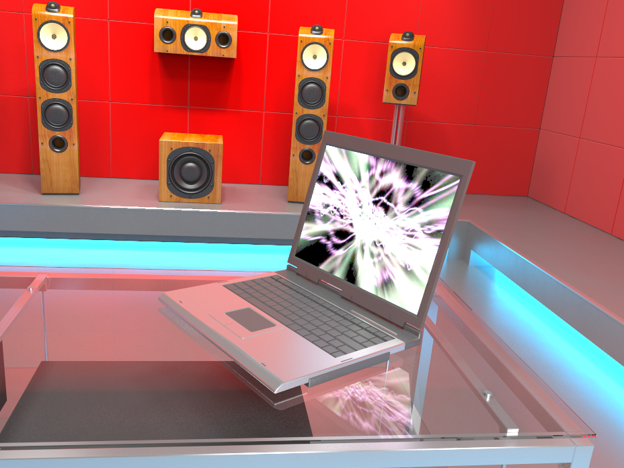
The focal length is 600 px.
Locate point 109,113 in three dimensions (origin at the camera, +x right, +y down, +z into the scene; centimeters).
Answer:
(-132, -78, 387)

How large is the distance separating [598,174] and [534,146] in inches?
30.2

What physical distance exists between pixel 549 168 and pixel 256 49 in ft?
7.15

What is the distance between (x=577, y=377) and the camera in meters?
2.33

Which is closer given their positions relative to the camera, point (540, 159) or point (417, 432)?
point (417, 432)

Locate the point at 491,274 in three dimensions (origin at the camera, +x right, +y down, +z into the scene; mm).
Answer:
(1034, 231, 3456)

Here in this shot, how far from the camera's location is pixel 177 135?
359 centimetres

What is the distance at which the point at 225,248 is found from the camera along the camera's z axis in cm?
353

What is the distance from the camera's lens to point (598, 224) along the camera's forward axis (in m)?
3.66

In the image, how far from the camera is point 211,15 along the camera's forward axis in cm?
363

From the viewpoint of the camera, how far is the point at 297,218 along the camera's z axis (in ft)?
11.3

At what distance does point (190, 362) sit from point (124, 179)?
3.37 meters

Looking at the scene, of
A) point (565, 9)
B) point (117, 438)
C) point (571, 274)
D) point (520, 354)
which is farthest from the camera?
point (565, 9)

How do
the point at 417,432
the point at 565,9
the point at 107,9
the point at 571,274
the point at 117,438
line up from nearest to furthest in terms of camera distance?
the point at 117,438 < the point at 417,432 < the point at 571,274 < the point at 107,9 < the point at 565,9

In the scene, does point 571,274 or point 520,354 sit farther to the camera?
point 571,274

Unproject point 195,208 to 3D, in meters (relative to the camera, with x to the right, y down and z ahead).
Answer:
(-0.66, -0.15, 3.39)

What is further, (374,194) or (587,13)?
(587,13)

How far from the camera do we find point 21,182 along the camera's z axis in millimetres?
3660

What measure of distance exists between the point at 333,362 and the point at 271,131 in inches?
133

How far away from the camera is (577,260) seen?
9.76 feet

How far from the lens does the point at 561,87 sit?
13.4 ft

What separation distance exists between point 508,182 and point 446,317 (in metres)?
3.64

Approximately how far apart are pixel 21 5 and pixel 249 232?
1.98 m
